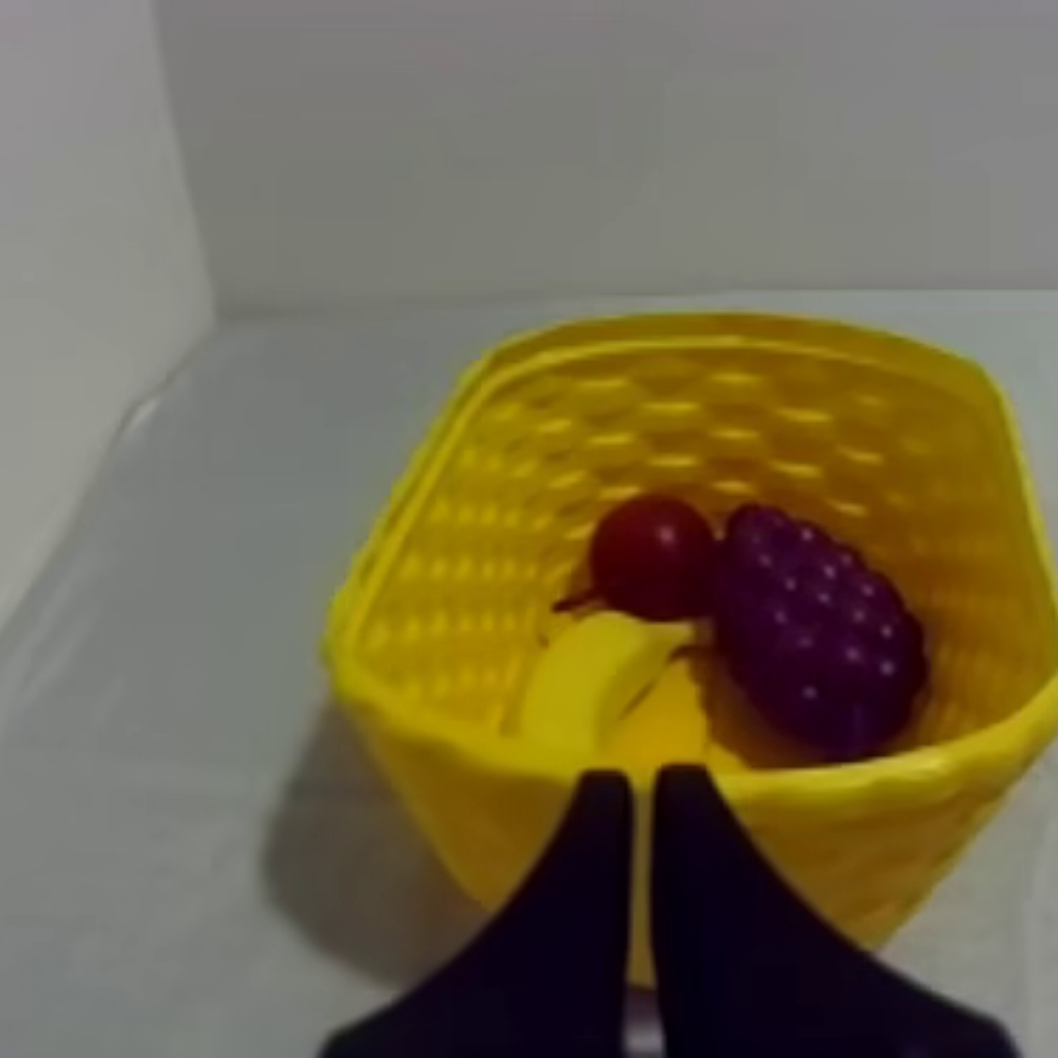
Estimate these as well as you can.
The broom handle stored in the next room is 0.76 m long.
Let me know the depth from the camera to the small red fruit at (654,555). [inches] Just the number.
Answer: 15.5
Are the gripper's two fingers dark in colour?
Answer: Yes, both gripper fingers are dark.
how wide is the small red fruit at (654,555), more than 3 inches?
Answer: no
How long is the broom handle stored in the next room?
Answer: The broom handle is 0.76 m long.
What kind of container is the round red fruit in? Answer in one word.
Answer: Basket
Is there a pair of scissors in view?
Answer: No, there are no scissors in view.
